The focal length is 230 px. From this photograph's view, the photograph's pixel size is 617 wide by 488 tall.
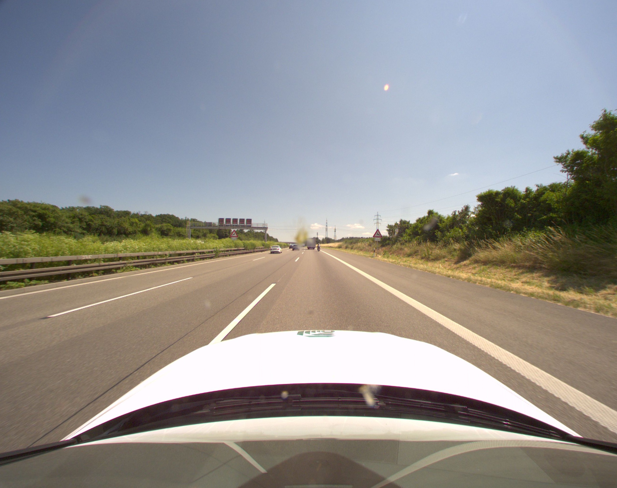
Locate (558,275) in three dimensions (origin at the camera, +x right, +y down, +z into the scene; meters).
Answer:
(9.03, 1.19, 8.50)

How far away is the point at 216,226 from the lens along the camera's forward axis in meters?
62.3

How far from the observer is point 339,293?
701cm

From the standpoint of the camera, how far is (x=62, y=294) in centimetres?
788

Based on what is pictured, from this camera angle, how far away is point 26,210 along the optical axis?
3005 cm

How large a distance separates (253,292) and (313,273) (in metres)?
5.04

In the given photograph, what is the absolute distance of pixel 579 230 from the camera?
31.6 ft

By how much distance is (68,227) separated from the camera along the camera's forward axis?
34.9 metres

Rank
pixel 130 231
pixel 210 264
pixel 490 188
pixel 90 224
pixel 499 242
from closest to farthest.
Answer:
pixel 499 242
pixel 490 188
pixel 210 264
pixel 90 224
pixel 130 231

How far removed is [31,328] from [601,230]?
17255 mm

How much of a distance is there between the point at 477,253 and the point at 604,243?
5405 mm

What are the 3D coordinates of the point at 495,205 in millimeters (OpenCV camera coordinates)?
(12063, -2402, 15270)

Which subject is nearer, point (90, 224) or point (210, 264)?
point (210, 264)

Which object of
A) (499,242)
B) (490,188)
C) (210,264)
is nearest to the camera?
(499,242)

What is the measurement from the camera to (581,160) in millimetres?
10254

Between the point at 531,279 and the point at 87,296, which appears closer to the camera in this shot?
the point at 87,296

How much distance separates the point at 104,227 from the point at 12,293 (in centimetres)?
4290

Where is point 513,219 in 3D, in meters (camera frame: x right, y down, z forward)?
(12.49, -1.43, 14.35)

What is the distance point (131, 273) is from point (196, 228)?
2130 inches

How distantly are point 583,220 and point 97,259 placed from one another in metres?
22.9

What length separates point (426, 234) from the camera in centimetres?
2264

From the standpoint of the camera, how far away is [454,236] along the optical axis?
18.5 metres
